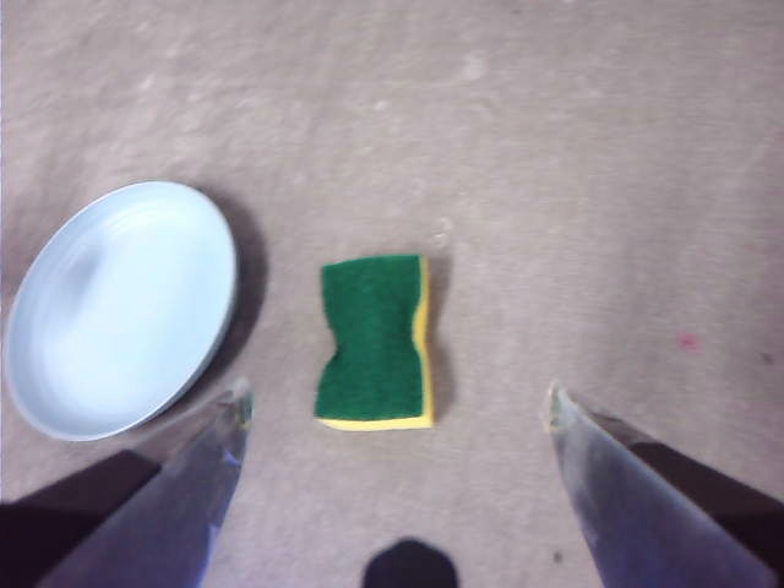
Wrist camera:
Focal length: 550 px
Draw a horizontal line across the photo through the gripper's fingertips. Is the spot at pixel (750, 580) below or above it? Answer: Below
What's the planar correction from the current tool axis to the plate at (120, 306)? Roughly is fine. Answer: 22 cm to the left, then 9 cm down
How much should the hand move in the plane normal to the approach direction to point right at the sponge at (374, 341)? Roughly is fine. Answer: 2 cm to the left, then 7 cm down
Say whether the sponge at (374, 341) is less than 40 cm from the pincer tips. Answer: Yes
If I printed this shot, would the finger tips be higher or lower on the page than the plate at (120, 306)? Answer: Lower
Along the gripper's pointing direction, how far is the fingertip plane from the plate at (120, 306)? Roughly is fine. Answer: 28 cm
